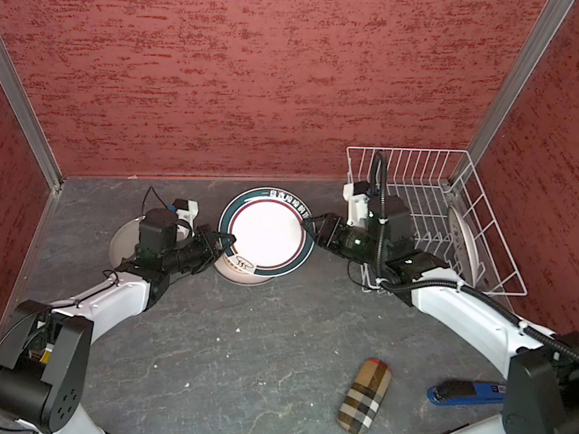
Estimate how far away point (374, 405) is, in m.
0.81
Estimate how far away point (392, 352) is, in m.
0.92
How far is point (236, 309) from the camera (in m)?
0.98
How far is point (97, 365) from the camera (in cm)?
88.8
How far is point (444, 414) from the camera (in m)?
0.83
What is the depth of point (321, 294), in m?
1.01
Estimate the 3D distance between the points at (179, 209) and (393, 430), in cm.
59.9
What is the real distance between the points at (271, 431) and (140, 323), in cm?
36.2
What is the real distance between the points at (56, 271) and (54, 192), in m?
0.33
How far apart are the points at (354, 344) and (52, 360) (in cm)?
65.8
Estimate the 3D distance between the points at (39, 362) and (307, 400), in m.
0.55
